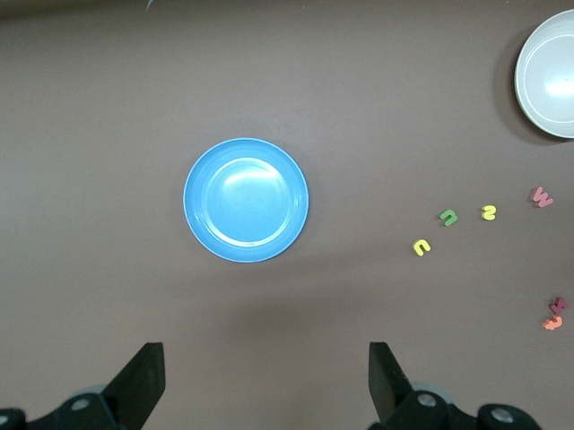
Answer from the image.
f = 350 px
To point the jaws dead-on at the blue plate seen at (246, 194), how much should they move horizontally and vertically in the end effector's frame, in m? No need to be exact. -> 0.06 meters left / 0.07 meters up
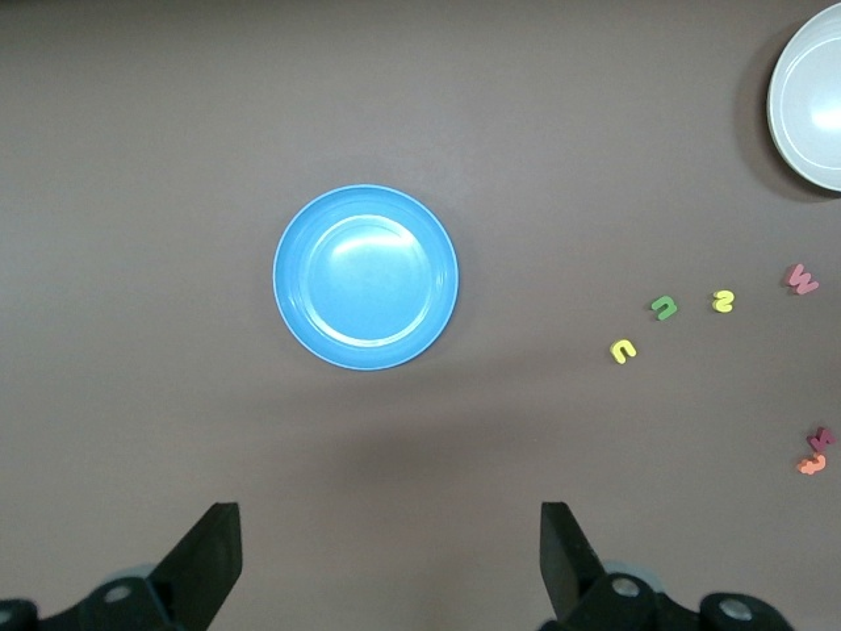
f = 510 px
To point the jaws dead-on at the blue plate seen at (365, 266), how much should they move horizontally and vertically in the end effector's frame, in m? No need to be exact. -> 0.05 meters left / 0.09 meters up
